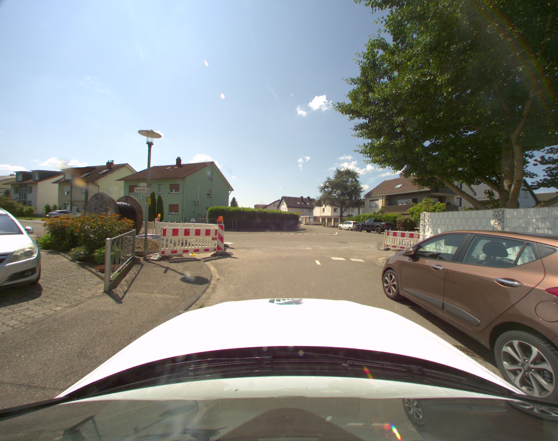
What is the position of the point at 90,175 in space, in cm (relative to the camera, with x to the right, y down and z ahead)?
(-3324, -746, 3611)

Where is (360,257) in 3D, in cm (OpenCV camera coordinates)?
(336, 162, 899)

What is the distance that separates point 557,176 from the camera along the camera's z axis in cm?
650

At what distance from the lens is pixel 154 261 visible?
21.8 ft

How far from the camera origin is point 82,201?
34.1 meters

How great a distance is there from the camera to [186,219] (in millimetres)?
27687

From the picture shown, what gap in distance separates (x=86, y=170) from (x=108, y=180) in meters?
7.22

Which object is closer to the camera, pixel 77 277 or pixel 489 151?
pixel 77 277

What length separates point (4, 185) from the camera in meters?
46.3

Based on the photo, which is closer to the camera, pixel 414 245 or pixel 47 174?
pixel 414 245

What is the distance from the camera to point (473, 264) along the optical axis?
250 cm

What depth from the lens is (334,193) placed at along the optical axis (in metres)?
48.4

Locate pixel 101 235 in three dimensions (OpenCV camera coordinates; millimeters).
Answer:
(-5738, 504, 6589)

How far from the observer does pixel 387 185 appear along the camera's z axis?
42578 mm

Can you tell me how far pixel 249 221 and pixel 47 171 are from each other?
154 ft

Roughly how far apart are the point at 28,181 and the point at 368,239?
61.3 meters

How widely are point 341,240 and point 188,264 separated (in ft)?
35.3

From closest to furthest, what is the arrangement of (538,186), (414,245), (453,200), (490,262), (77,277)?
(490,262)
(414,245)
(77,277)
(538,186)
(453,200)

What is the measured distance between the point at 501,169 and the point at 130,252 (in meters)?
12.0

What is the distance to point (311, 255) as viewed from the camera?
869 centimetres

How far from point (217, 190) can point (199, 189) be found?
4178 millimetres

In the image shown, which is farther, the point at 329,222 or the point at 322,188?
the point at 329,222

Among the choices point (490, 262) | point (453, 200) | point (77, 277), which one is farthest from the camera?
point (453, 200)
